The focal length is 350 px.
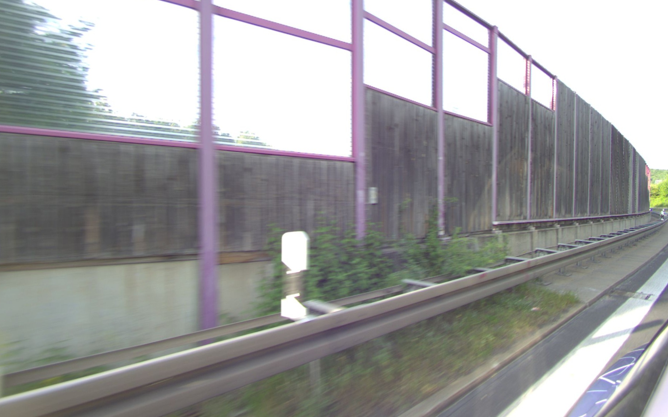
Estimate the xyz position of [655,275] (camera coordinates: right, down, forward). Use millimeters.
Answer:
(6947, 1396, 7831)

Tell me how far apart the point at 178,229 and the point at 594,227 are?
550 inches

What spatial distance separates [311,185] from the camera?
442 cm

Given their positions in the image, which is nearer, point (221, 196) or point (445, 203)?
point (221, 196)

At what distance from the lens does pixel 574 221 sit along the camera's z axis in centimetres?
1136

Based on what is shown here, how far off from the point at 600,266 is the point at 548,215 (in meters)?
1.83

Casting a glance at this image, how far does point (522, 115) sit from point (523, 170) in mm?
1235

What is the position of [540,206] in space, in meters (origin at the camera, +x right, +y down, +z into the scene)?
(5.31, -0.05, 9.24)

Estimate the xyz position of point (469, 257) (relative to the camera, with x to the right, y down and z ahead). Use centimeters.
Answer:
(244, 84, 643)

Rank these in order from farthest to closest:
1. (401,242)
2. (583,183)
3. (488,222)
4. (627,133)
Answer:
(627,133), (583,183), (488,222), (401,242)

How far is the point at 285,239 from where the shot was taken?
420 cm

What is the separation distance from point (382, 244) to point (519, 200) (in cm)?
490

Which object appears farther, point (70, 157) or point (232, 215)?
point (232, 215)

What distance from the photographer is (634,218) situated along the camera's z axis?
63.9 ft

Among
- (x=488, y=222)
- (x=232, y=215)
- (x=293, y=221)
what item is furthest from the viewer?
(x=488, y=222)

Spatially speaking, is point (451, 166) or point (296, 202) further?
point (451, 166)

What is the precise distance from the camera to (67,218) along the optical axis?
314 centimetres

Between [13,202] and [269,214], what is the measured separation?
232 centimetres

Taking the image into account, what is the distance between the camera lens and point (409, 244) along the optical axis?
5.01 metres

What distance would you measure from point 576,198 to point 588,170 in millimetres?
1754

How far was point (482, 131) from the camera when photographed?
22.9 ft

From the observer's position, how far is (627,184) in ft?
60.4

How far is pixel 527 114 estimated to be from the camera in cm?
845
